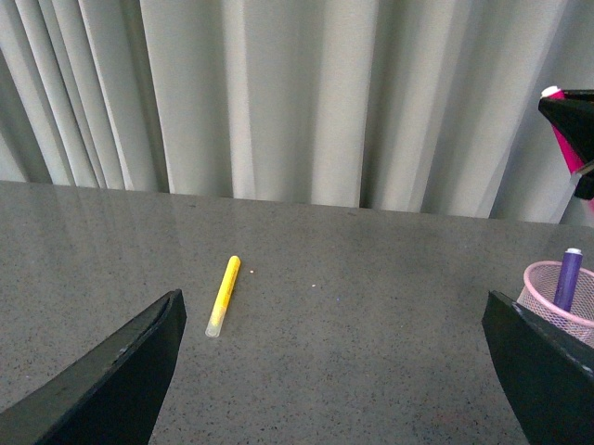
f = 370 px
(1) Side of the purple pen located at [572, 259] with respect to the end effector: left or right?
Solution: right
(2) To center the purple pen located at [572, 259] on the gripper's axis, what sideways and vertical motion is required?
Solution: right 26.5 centimetres / down 13.9 centimetres
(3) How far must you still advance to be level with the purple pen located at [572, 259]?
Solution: 22.2 centimetres
